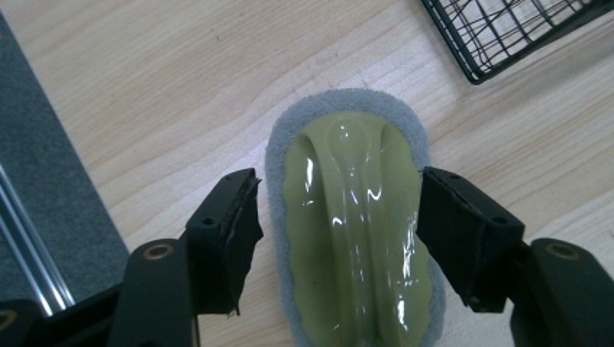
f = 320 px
**Order the scrubber located at x=351, y=223 and the spot at pixel x=433, y=155 by distance to the camera: which is closest?**
The scrubber located at x=351, y=223

**Any idea how far the scrubber located at x=351, y=223 is from the spot at pixel x=223, y=239? (in cm) A rough figure will do. Spell it out.**
Six centimetres

**distance camera the spot at pixel x=164, y=46
(in cm) A rough figure will do. Spell it out.**
Eighteen centimetres

**Depth reading at the spot at pixel x=73, y=117? (in cm) A rough figure will do. Spell it out.**
Eighteen centimetres

**What's the distance from my viewpoint to the spot at pixel x=451, y=22? (in cm) A rough figure will do. Spell it out.**
Sixteen centimetres

**I want to know how far the spot at pixel x=223, y=239 is from the camera. (in cm) A rough figure will do. Spell it out.**
Seven centimetres

**Could you estimate how far the spot at pixel x=115, y=100 is from the camera? (in cm) A rough figure will do. Spell it out.**
Eighteen centimetres

